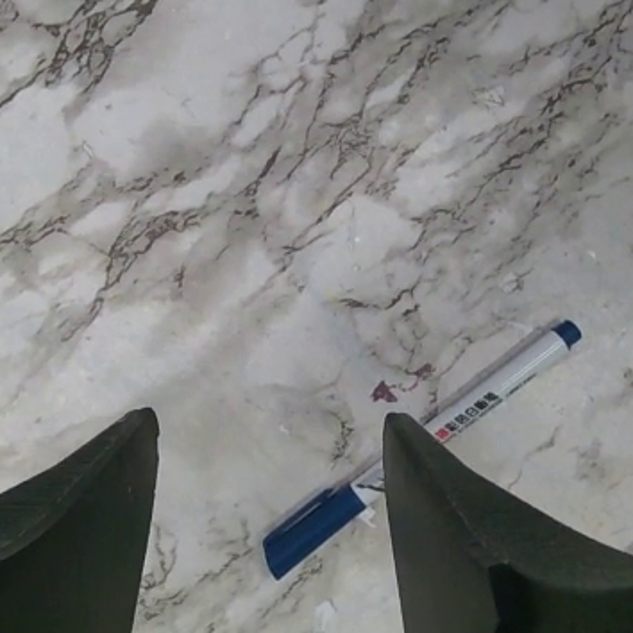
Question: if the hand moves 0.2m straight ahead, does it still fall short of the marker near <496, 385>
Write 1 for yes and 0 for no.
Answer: 0

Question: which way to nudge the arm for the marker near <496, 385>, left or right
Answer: Right.

